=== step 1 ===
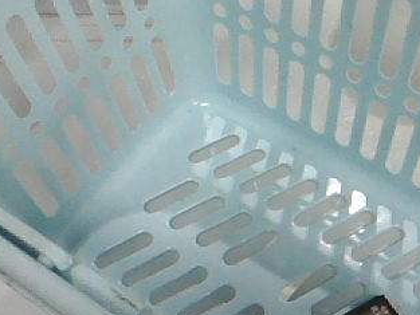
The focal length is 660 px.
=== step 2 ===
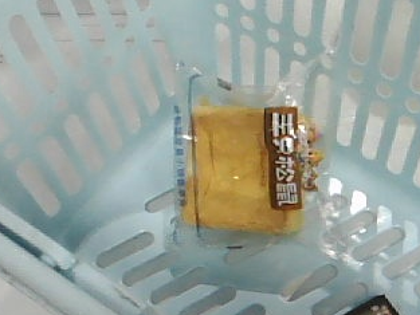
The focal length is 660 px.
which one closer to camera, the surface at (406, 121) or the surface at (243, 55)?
The surface at (406, 121), by the look of it.
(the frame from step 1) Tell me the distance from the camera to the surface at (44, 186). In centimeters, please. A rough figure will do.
40 cm, roughly.
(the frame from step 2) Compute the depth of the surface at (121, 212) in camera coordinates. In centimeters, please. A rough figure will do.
Maybe 44 cm.
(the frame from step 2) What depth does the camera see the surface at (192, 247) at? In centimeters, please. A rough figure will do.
I'd say 42 cm.
